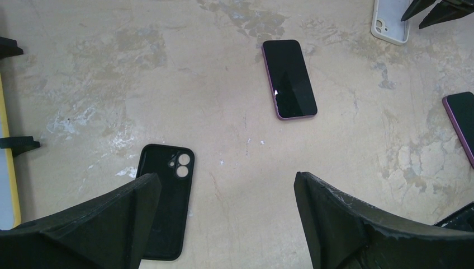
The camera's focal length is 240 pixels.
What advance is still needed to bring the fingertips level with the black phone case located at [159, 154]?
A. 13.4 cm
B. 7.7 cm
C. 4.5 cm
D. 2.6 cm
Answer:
A. 13.4 cm
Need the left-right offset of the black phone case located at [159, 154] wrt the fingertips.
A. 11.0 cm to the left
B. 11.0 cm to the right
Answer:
A. 11.0 cm to the left
